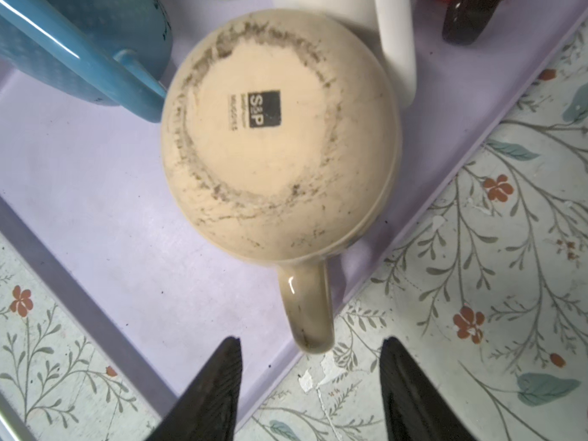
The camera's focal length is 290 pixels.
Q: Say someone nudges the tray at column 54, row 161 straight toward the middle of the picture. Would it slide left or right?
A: right
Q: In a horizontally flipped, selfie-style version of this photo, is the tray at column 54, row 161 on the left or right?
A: right
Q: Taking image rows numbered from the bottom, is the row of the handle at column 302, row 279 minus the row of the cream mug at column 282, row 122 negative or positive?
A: negative
